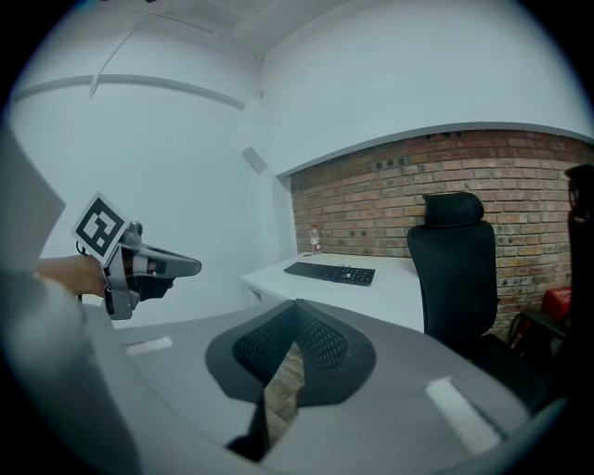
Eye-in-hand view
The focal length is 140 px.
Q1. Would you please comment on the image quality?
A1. The image is brightly lit but somewhat soft, with strong fisheye distortion and dark corners.

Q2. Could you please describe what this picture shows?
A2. A wide-angle view of a room shows a white desk with a keyboard and a bottle on it, a black office chair, a brick wall section, and a hand-held gripper device with a square marker on the left.

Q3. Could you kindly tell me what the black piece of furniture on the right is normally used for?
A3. Sitting on.

Q4. Is the spot at pixel (231, 316) nearer the camera than the spot at pixel (264, 242) is? Write 1 for yes and 0 for no.
A4. 1

